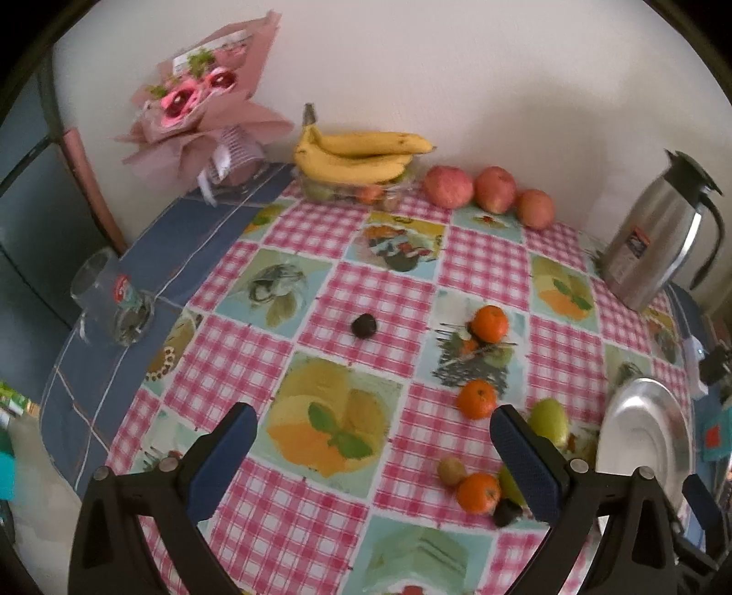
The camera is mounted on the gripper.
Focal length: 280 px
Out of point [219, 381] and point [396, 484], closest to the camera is point [396, 484].
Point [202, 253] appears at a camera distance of 366 millimeters.
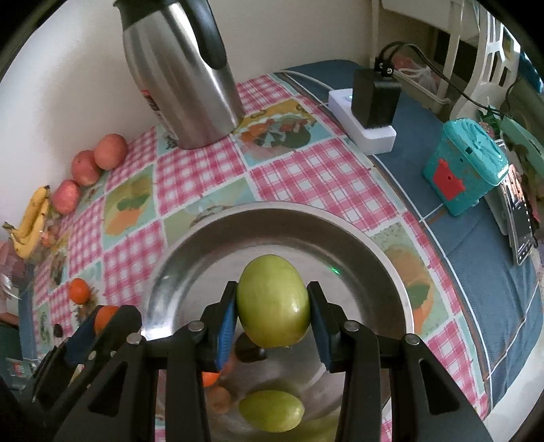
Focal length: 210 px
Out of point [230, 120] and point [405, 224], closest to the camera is point [405, 224].
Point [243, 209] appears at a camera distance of 180 millimeters.
